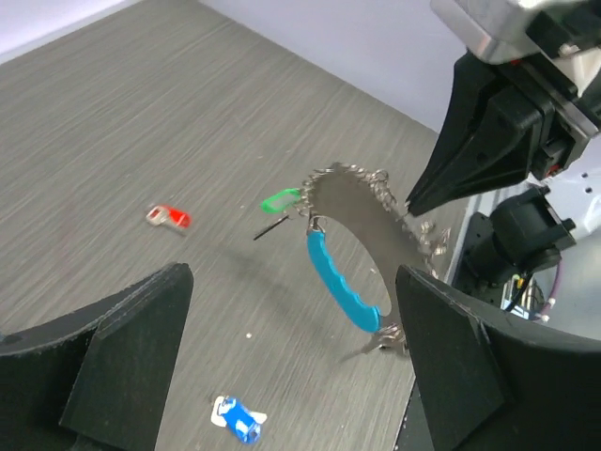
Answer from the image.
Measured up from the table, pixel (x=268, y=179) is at 0 centimetres.
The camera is 40 centimetres above the table.
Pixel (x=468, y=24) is 35 centimetres above the table.
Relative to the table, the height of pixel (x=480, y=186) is 24 centimetres.
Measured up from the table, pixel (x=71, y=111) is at 0 centimetres.
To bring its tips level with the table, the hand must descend 27 centimetres.
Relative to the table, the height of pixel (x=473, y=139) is 29 centimetres.
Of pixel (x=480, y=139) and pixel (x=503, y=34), pixel (x=480, y=139) is lower.
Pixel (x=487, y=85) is 32 centimetres above the table.
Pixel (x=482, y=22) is 35 centimetres above the table.
